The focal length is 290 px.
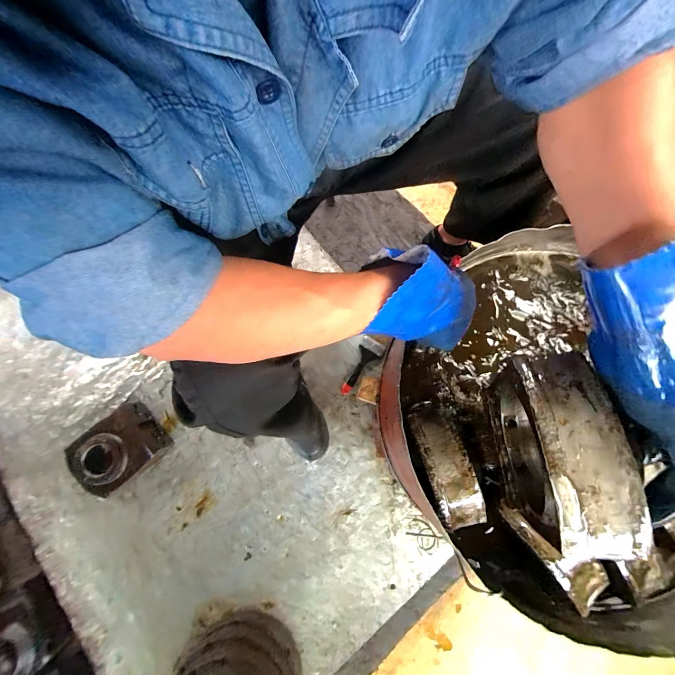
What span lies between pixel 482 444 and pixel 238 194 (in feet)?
1.452

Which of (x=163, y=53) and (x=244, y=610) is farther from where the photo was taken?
(x=244, y=610)

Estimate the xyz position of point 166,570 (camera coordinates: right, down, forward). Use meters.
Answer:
(-0.442, 0.602, 0.762)

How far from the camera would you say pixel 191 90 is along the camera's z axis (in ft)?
0.587

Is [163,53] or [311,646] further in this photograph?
[311,646]

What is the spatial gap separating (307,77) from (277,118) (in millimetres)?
35

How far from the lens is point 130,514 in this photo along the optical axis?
787 mm

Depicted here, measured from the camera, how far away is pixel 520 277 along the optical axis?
54.3 centimetres

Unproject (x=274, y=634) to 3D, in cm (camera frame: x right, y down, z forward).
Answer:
(-14.7, 68.9, 68.5)

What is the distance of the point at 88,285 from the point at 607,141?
0.385 m

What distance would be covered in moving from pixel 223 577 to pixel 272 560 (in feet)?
0.441

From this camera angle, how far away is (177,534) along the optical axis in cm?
78.9

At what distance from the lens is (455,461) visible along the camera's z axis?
1.273 ft

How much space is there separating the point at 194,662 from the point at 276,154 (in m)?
0.959

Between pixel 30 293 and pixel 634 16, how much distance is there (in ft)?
1.366

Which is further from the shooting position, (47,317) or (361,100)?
(361,100)

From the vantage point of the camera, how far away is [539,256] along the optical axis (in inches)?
21.71

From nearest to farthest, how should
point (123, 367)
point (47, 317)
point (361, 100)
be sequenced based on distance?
1. point (47, 317)
2. point (361, 100)
3. point (123, 367)

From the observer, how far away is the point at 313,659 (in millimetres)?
677

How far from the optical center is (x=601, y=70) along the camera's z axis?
0.216m

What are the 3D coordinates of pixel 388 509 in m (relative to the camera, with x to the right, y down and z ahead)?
(0.128, 0.432, 0.739)

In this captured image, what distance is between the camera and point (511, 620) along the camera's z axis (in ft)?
2.343

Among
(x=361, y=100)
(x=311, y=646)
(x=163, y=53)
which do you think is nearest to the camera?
(x=163, y=53)
